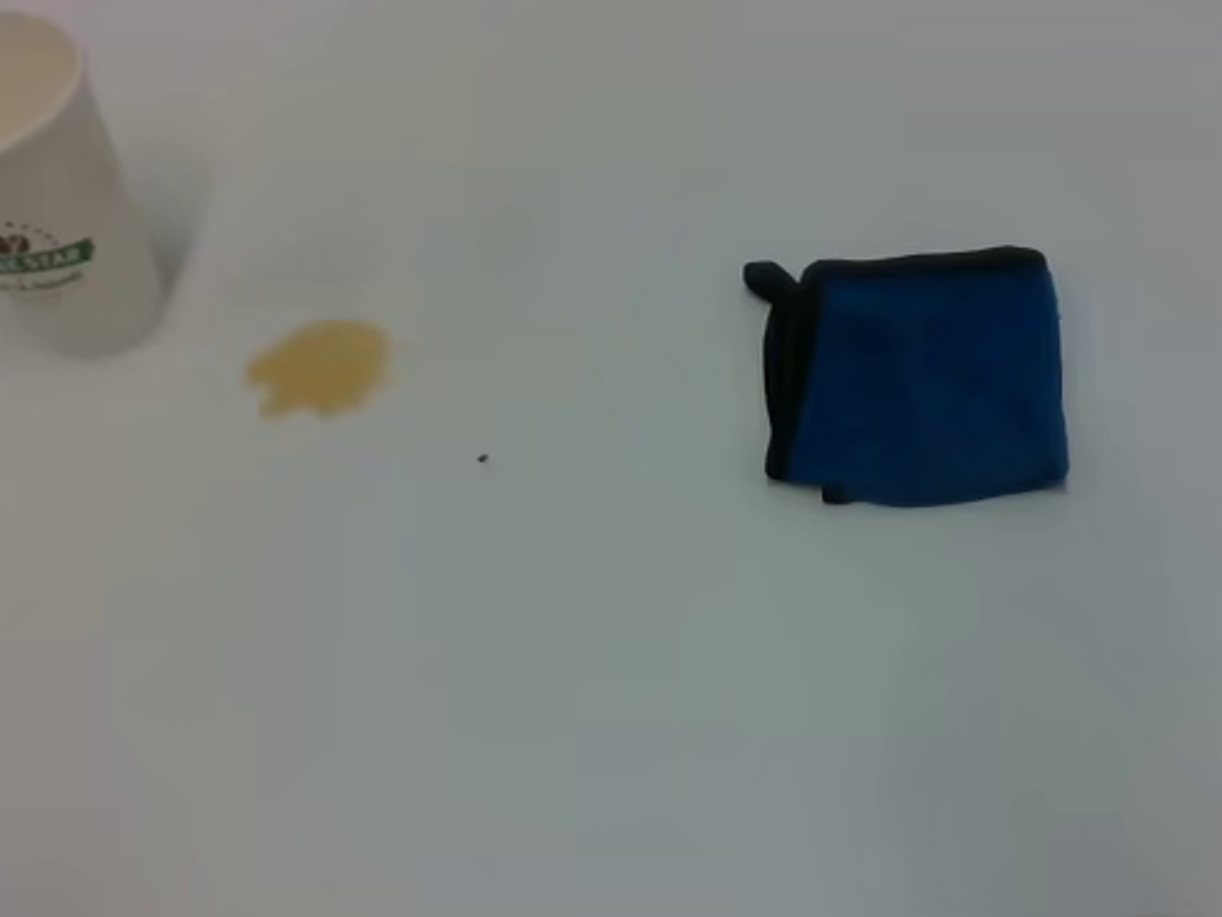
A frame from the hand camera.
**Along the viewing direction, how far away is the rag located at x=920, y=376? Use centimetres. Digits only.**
58.7

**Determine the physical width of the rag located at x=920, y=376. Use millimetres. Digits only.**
113

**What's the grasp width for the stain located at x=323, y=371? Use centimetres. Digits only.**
5.8

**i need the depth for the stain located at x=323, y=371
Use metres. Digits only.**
0.622

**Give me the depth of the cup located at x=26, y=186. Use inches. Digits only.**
21.4

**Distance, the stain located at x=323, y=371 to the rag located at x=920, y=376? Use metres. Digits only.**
0.242

